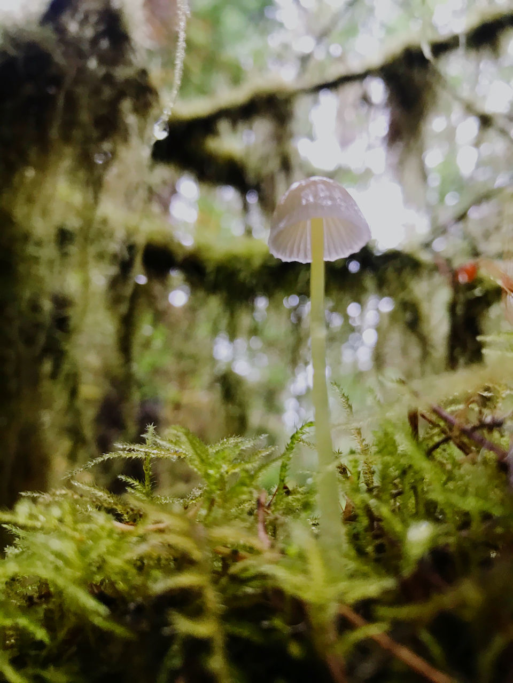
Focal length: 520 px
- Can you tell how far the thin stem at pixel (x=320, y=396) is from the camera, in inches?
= 2.3
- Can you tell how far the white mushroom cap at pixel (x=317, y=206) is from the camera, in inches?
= 2.6
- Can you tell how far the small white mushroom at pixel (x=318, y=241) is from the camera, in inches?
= 2.8
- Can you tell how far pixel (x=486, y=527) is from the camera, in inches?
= 1.7
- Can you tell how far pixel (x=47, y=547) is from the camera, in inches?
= 1.8
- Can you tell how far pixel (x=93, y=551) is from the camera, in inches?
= 1.8
